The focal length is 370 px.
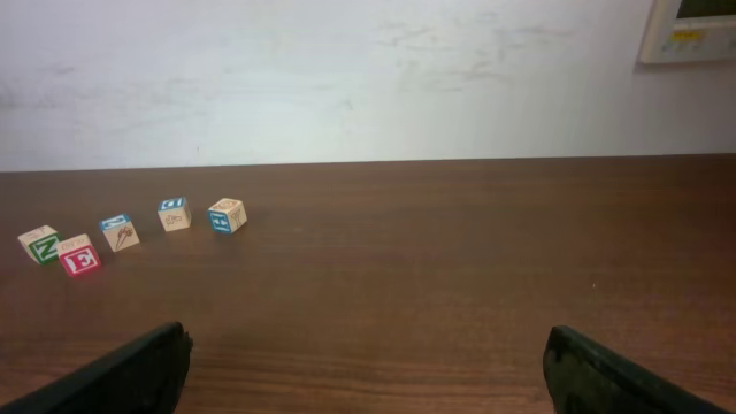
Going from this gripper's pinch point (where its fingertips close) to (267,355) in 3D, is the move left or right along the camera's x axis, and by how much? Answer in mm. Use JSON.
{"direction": "left", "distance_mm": 78}

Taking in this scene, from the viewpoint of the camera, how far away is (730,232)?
0.400 metres

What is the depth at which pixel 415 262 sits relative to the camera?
389 millimetres

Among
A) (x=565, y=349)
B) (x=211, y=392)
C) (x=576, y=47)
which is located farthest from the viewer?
(x=576, y=47)

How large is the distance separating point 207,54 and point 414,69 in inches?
12.43

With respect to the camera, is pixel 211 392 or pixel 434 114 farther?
pixel 434 114

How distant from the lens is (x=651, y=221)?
1.407 ft

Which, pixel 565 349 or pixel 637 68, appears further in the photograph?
pixel 637 68

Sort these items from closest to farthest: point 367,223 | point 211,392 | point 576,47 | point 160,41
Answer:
point 211,392, point 367,223, point 576,47, point 160,41

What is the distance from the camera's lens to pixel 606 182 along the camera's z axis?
51.7 cm

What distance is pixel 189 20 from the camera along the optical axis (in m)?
0.543

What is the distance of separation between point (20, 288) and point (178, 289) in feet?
0.582

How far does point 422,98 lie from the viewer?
0.574 metres

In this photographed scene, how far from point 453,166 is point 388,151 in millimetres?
110

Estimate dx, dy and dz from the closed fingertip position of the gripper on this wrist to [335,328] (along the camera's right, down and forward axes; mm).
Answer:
(-25, 70, 224)

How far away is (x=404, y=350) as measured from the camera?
0.966ft

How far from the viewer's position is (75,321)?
343 mm

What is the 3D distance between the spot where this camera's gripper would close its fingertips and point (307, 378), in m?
0.209

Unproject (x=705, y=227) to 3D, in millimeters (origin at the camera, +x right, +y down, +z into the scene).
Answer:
(379, 24, 411)

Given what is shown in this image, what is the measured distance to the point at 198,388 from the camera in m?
0.276

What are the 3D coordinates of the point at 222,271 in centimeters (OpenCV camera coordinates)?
(-15.1, 7.0, 39.5)

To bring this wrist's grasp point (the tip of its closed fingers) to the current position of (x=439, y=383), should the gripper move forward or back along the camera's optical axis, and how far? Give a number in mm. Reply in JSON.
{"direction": "forward", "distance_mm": 173}

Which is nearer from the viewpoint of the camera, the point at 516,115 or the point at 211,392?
the point at 211,392

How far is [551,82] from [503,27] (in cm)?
11.1

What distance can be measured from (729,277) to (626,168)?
0.250 meters

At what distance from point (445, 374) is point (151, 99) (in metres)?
0.607

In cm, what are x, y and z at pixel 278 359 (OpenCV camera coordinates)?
(-6.8, 12.1, 29.4)
